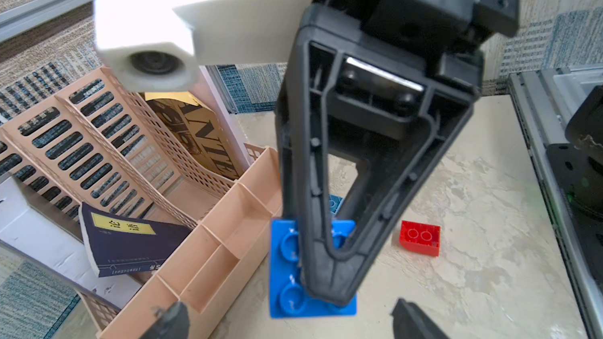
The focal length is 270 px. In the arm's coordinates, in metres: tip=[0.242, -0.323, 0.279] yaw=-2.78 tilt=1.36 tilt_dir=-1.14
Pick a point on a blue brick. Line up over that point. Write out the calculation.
Blue brick: pixel (285, 262)
Spot straight below the gripper: (296, 314)
Gap right in the picture: about 0.000 m
Gap up in the picture: about 0.012 m
Picture right, in the arm's axes = (cos(yaw), sin(yaw)) = (cos(-2.78), sin(-2.78)) = (-0.935, -0.354)
Picture up, in the arm's axes = (-sin(yaw), cos(yaw)) = (0.354, -0.935)
Move = gap right * picture right + gap up * picture up = 0.000 * (-0.935, -0.354) + 0.012 * (0.354, -0.935) = (0.004, -0.011) m
Goal = tip + move = (0.242, -0.323) + (0.004, -0.011) = (0.246, -0.334) m
Length of the move = sqrt(0.004^2 + (-0.011)^2) = 0.012 m
Lined up before the move (within 0.02 m)? 0.012 < 0.02, so yes
